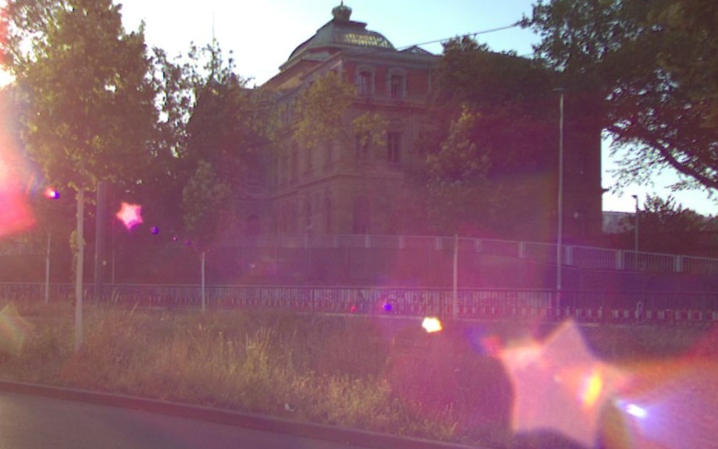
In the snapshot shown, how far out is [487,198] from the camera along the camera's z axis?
2543 centimetres

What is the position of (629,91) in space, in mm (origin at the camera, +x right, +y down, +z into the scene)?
(19425, -9402, 64714)

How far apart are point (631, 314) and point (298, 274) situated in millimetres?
19464

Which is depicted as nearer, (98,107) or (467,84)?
(98,107)

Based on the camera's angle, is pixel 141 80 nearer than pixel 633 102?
Yes

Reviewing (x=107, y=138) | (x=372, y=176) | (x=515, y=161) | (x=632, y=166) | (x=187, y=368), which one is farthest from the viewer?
(x=632, y=166)

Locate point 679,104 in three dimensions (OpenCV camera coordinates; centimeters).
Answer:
(2039, -753, 5799)

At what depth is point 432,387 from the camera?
34.3 ft

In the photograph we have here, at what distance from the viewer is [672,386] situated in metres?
9.85

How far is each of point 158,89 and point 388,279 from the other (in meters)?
31.1

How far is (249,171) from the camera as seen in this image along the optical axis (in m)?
50.0

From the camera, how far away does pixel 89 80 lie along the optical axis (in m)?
13.0

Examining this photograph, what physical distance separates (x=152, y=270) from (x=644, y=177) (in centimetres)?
4141

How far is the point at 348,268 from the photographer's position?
45358 millimetres

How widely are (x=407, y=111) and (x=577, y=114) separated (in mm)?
16192

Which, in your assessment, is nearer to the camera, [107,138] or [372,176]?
[107,138]

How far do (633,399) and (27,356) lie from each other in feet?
29.3

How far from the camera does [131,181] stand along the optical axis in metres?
13.7

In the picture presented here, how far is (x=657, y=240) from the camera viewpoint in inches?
1984

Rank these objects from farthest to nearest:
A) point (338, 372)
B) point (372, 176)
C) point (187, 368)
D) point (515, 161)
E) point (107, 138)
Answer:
1. point (372, 176)
2. point (515, 161)
3. point (107, 138)
4. point (187, 368)
5. point (338, 372)

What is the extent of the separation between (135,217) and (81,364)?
39865 millimetres

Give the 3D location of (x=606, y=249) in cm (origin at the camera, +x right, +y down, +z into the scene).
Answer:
(1453, 145, 5242)

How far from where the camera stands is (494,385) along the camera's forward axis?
364 inches
